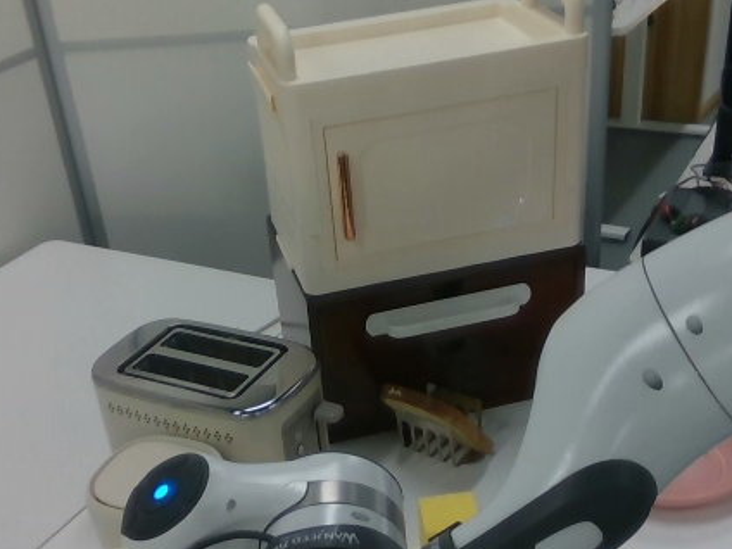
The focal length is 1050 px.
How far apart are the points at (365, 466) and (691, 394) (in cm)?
22.1
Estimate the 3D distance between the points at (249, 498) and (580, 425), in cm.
21.6
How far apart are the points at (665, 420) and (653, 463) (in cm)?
2.4
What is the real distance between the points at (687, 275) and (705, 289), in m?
0.013
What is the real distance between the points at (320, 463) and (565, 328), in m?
0.185
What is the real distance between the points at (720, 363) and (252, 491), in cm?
28.7
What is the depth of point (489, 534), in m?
0.556
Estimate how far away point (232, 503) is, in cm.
65.0
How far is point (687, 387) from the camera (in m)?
0.538
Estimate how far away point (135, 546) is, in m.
0.649
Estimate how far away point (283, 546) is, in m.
0.635
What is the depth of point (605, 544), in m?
0.559
